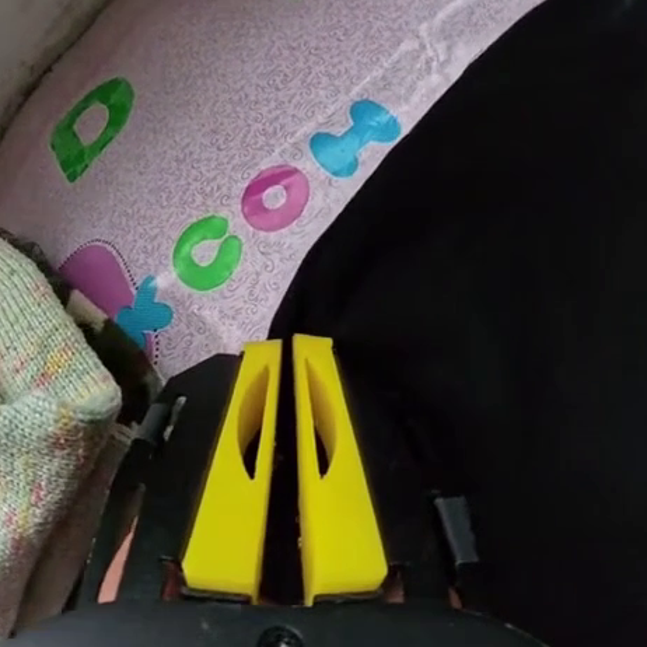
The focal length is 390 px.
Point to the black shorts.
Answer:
[628, 280]

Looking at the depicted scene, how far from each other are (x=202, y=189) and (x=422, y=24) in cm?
16.7

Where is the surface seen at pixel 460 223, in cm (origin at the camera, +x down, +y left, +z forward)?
(-4.2, -5.8, 15.9)

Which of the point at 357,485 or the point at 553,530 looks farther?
the point at 553,530

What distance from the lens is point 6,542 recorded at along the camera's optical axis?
0.09 meters

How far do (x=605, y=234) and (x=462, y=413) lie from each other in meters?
0.10

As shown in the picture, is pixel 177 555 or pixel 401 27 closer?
pixel 177 555

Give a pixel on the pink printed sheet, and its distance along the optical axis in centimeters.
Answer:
[376,28], 20.3 centimeters

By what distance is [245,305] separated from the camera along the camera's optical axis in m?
0.20

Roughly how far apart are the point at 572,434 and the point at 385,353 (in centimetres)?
8.3

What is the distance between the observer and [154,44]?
25.4 cm

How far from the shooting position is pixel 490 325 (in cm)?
15.0

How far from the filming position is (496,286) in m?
0.15

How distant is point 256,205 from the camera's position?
20.4 centimetres

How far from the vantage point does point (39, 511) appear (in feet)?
0.32

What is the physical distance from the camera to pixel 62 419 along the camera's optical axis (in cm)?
10.0

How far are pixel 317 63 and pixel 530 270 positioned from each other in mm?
169

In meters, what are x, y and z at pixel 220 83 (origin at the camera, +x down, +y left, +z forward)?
(-0.159, 0.063, 0.226)

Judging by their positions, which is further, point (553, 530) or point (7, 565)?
point (553, 530)
